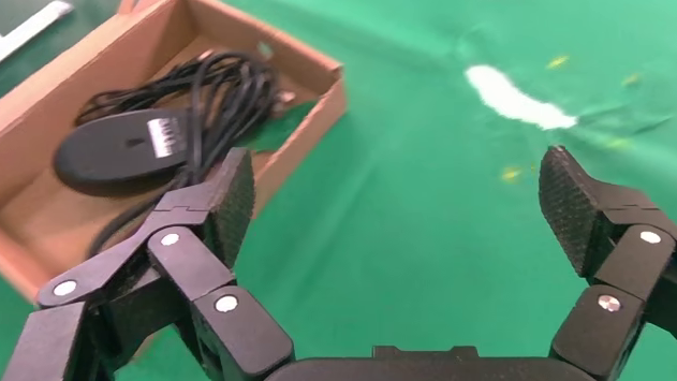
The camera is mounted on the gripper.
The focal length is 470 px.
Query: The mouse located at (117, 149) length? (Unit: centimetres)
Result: 9.1
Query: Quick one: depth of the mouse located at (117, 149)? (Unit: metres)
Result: 0.336
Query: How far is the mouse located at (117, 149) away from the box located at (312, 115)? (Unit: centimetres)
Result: 14.3
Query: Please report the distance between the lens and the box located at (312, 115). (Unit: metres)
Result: 0.342
